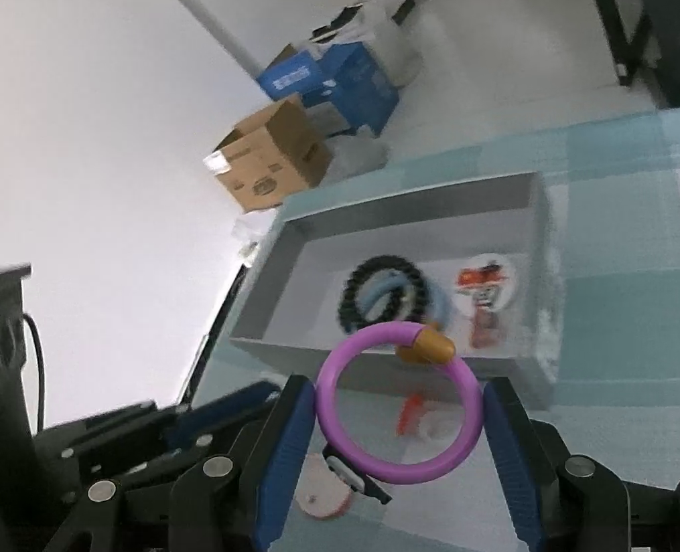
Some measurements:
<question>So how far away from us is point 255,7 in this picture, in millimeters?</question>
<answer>1254</answer>
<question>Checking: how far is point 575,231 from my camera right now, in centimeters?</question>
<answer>20.9</answer>
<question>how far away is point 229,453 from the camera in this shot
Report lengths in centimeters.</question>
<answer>8.6</answer>
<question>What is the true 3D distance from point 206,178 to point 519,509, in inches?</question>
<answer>46.9</answer>
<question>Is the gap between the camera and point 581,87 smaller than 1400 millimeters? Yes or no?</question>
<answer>Yes.</answer>
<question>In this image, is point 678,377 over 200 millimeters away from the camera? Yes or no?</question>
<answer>No.</answer>
